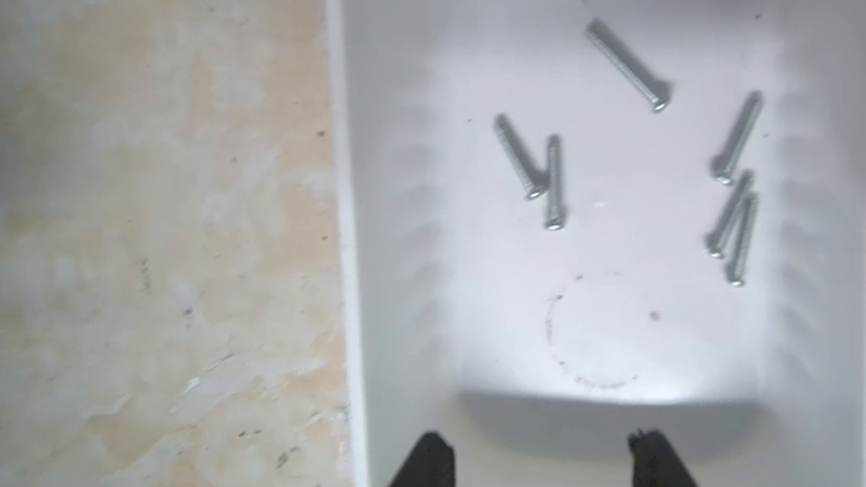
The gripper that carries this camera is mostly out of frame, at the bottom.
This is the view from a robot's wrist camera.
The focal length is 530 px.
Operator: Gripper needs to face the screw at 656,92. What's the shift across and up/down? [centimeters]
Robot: 5.6 cm right and 1.9 cm up, then it's aligned.
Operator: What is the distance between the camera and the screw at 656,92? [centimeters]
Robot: 21.0 cm, roughly.
